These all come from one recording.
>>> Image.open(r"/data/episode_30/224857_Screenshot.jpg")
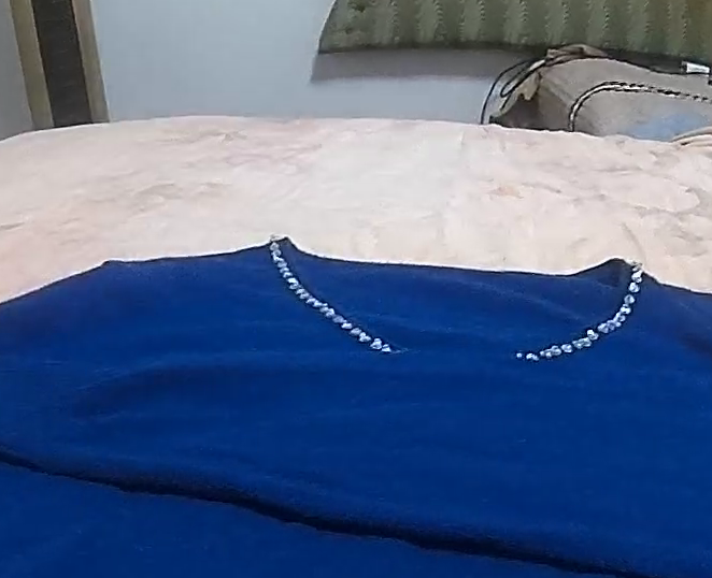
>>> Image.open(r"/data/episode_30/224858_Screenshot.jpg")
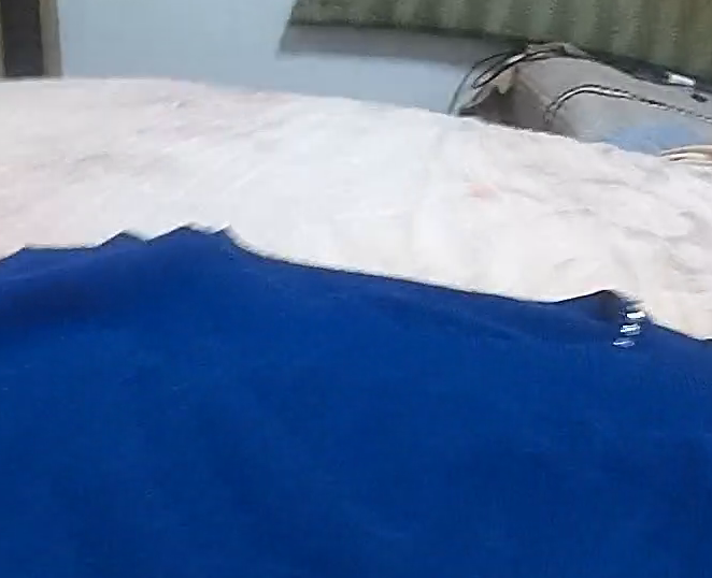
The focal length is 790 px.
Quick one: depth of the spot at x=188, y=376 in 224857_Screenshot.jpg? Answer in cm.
About 31.1 cm.
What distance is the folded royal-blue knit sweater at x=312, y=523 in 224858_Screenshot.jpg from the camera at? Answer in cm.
About 19.7 cm.
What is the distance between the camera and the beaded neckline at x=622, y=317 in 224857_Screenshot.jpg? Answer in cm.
About 36.6 cm.
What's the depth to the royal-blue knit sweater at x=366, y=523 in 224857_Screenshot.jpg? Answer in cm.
About 23.2 cm.
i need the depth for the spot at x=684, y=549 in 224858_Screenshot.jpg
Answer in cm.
About 19.9 cm.
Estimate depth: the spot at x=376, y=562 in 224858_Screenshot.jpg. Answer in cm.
About 18.8 cm.
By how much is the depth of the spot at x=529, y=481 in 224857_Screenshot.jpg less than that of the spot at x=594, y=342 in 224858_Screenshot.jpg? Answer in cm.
7.5 cm.
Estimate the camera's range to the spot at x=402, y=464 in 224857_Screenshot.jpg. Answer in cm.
About 25.5 cm.
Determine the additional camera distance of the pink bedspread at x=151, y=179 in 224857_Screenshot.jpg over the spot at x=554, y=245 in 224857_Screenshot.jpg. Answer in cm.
About 14.9 cm.
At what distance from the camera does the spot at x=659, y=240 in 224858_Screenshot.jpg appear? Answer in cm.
About 46.8 cm.
